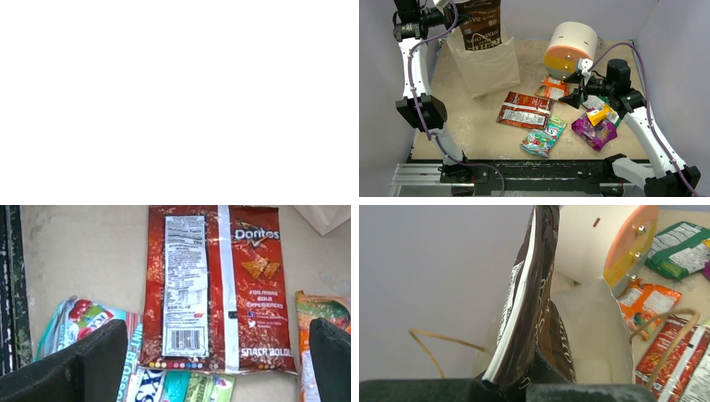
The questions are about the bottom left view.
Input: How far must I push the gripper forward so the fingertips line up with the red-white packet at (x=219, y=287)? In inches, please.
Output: 7.6 in
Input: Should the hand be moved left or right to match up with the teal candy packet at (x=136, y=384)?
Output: left
